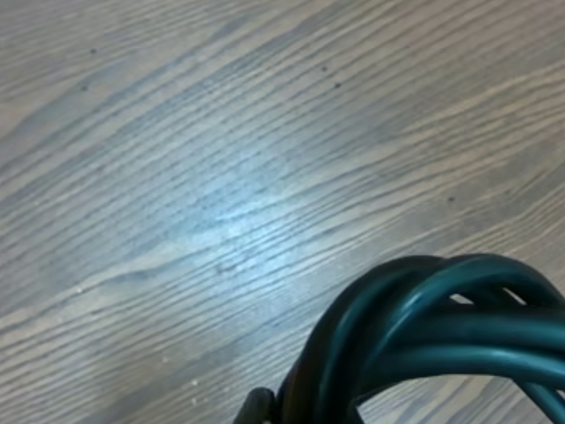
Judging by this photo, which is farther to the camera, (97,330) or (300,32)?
(300,32)

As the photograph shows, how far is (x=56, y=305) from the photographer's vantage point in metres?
0.311

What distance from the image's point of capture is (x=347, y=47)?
37.5cm

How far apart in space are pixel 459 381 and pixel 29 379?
0.266 meters

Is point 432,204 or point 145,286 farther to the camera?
point 432,204

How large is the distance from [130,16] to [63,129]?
88mm

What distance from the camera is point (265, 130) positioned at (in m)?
0.353

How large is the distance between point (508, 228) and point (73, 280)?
291 millimetres

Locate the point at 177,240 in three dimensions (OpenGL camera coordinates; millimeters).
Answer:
(-65, -18, -329)

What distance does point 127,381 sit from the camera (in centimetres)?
30.8

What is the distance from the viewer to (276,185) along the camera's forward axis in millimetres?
346

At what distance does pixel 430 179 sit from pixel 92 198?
22.4 centimetres

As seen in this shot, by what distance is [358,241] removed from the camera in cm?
34.6

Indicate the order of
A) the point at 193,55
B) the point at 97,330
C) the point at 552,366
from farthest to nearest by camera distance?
1. the point at 193,55
2. the point at 97,330
3. the point at 552,366

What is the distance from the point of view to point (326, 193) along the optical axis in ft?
1.148

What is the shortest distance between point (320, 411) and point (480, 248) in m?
0.307

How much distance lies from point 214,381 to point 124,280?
3.23 inches

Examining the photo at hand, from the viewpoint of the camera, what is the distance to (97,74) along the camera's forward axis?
1.129ft

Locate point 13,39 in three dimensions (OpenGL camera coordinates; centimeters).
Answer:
(-16.9, 10.8, -34.1)

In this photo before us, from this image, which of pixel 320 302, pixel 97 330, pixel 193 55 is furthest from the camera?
pixel 193 55

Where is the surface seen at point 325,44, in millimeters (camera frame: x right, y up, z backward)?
(31, 118, -373)

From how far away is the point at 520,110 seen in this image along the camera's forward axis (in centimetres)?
38.6

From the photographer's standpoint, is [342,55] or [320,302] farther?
[342,55]
